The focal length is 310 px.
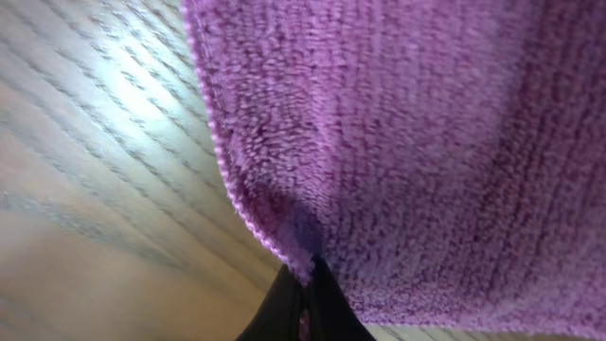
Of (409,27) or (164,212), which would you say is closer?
(409,27)

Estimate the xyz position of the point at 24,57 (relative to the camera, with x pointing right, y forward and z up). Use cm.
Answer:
(-6.7, 7.4, 2.7)

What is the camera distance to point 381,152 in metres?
0.08

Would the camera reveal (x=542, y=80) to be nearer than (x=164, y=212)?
Yes

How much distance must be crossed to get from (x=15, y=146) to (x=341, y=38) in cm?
9.4

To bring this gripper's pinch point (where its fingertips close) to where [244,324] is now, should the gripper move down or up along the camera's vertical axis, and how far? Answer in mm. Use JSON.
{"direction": "down", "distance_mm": 24}

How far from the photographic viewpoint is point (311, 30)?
0.07 meters

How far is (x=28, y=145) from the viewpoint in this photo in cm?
8.5

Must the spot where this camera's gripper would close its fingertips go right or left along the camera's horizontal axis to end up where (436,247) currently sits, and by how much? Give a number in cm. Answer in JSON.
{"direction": "right", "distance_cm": 4.0}

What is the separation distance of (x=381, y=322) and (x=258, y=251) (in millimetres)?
49

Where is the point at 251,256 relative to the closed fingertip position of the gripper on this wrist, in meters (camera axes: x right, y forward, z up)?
(-0.016, 0.004, 0.007)

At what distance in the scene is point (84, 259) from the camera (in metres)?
0.10

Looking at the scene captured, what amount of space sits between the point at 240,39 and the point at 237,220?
0.168ft

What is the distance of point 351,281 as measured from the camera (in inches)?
3.81

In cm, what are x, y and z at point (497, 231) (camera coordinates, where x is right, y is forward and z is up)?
(5.6, 8.6, -1.8)

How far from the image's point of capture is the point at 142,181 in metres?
0.09

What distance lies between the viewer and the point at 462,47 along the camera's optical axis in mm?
67

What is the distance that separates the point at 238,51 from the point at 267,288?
0.251 feet

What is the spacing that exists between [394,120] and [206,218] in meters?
0.06

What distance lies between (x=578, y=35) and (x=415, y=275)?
0.237 feet

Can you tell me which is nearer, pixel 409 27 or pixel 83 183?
pixel 409 27

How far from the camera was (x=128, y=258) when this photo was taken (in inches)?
4.05

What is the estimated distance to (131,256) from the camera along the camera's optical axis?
10.2 cm

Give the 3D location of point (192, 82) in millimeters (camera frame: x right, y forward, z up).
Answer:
(-26, 75, 21)

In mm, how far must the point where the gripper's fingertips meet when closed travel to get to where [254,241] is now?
19
